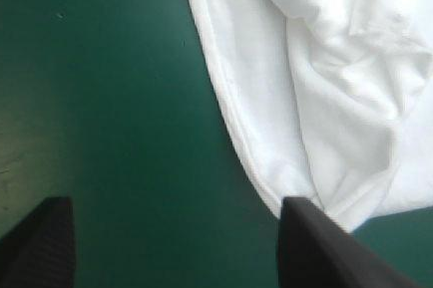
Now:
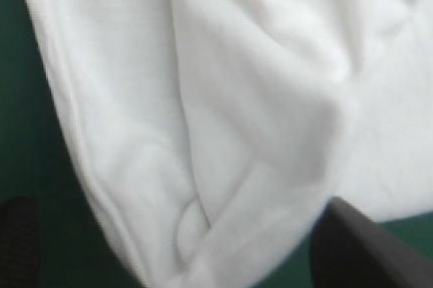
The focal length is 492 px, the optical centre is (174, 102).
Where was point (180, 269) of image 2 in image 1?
hidden
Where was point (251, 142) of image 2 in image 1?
[347, 156]
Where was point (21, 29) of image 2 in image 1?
[212, 105]
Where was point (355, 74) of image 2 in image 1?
[400, 115]
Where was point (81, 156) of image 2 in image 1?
[250, 172]
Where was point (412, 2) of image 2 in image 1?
[426, 77]
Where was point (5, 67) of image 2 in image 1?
[204, 126]
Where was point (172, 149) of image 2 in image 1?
[299, 167]
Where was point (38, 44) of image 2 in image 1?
[222, 112]
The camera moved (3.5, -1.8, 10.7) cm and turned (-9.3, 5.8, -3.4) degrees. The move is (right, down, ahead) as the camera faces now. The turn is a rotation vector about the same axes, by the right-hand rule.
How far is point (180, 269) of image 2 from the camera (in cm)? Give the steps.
Same point in image 1: hidden, so can't triangulate
Estimated depth ≈ 11.3 cm
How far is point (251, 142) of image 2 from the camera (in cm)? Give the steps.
Same point in image 1: (347, 156)
Lens distortion: small
Corrected for the turn = (347, 156) rotated by (9.3, -5.8, 3.4) degrees = (291, 84)
Shift in y = 84 - 142 = -58 px
Pixels from centre = 84 - 102 = -18 px
Depth = (focal length × move down - pixels from centre × move ahead) / shift = (492 × (-1.8) - (-18) × 10.7) / (-58) = (-885.6 - (-192.6)) / (-58) = -693 / (-58) = 11.9 cm
